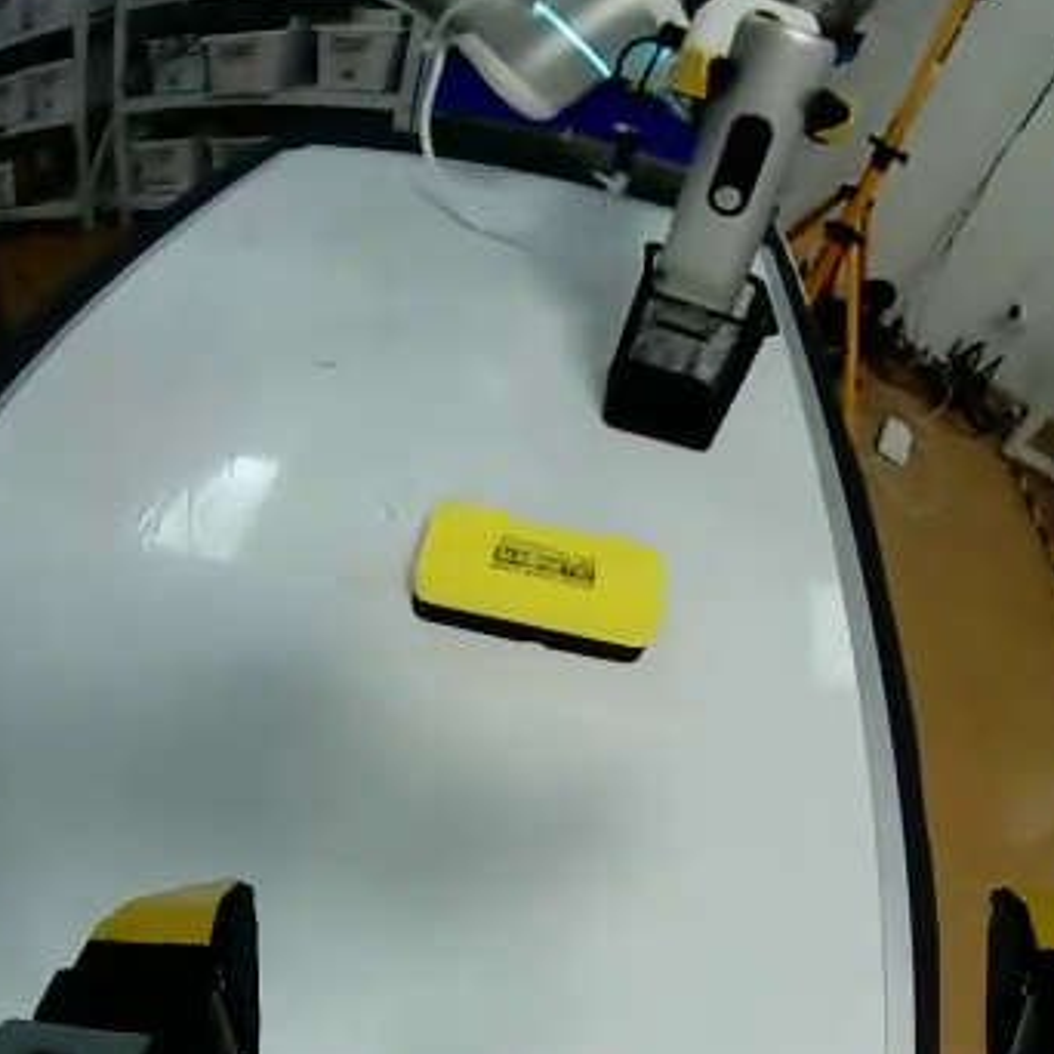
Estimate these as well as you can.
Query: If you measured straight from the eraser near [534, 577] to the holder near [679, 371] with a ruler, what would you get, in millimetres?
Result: 161 millimetres.
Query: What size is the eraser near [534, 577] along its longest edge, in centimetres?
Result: 11.1 centimetres.
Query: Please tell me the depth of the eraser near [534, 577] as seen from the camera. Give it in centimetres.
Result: 28.3 centimetres.
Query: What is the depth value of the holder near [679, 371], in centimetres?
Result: 35.6 centimetres.
